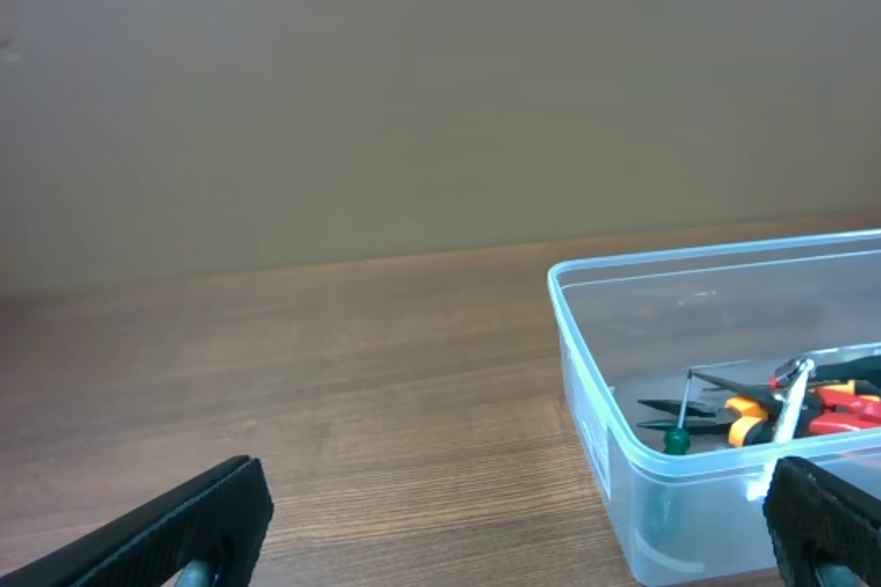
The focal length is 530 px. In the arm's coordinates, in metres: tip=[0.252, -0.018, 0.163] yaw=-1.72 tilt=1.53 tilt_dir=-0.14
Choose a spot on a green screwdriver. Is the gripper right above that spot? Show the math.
Green screwdriver: at (677, 439)
Where the gripper would land: below the picture
Offset right in the picture ≈ 0.087 m
Offset up in the picture ≈ 0.168 m
Picture right, in the arm's axes = (cos(yaw), sin(yaw)) = (cos(-1.72), sin(-1.72)) = (-0.149, -0.989)
Picture up, in the arm's axes = (-sin(yaw), cos(yaw)) = (0.989, -0.149)
Move = offset right × picture right + offset up × picture up = 0.087 × (-0.149, -0.989) + 0.168 × (0.989, -0.149) = (0.153, -0.111) m
New position = tip + move = (0.252, -0.018) + (0.153, -0.111) = (0.405, -0.129) m
Distance to move = √(0.153² + (-0.111)²) = 0.189 m
Lined up (within 0.02 m)? 0.189 ≥ 0.02, so no
